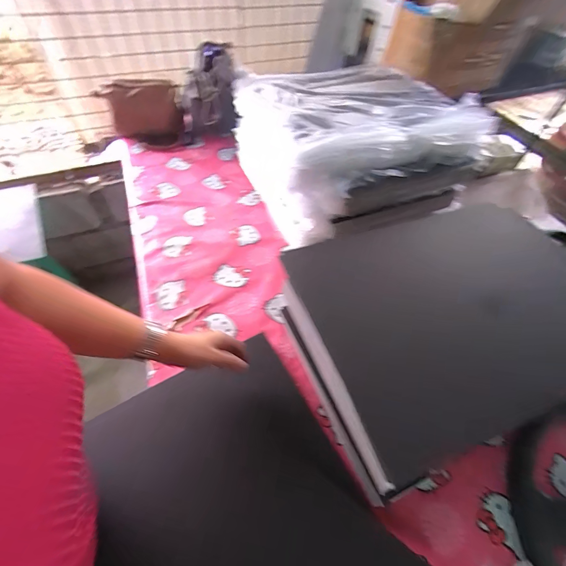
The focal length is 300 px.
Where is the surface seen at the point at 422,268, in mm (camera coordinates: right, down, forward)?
(432, -45, 935)

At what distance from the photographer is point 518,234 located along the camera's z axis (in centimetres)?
76.9

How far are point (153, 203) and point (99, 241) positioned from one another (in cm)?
64.2

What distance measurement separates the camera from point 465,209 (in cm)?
76.1

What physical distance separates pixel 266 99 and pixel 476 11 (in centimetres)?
70.9

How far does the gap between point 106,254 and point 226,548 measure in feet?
4.22

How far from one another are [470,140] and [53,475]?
0.91 m

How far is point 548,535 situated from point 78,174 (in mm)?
1657

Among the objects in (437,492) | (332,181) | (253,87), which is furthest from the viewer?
(253,87)

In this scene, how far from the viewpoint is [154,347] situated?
16.93 inches

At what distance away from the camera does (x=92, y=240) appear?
1.35 m

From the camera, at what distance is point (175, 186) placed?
3.044 ft

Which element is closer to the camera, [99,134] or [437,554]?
[437,554]

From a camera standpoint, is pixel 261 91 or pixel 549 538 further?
pixel 261 91

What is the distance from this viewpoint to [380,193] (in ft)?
2.16

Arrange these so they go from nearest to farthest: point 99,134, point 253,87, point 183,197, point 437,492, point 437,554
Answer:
point 437,554
point 437,492
point 253,87
point 183,197
point 99,134

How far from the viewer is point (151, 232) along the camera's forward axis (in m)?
0.82

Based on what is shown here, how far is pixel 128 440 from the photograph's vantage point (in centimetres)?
49.9

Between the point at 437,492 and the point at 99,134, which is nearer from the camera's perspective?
the point at 437,492

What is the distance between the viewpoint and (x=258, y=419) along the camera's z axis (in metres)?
0.55

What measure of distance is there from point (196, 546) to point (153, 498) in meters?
0.10

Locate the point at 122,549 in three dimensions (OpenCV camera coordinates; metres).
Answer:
(-0.225, 0.374, 0.424)

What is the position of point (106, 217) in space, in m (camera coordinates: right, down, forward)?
(-0.782, -0.289, 1.339)
